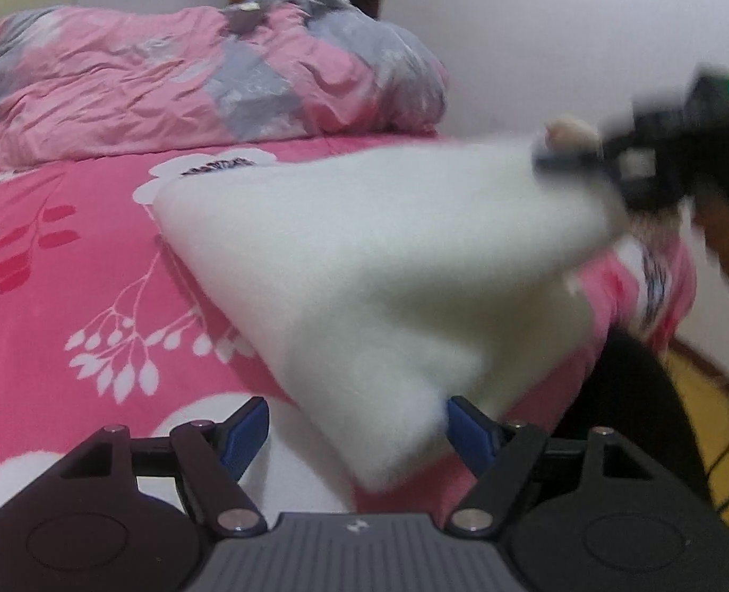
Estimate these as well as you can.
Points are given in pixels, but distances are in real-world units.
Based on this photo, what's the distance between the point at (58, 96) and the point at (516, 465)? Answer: about 92.7 centimetres
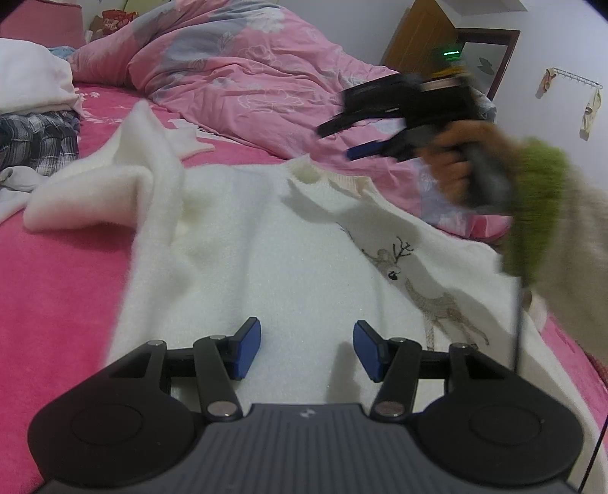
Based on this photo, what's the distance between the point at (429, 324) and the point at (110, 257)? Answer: about 25.2 centimetres
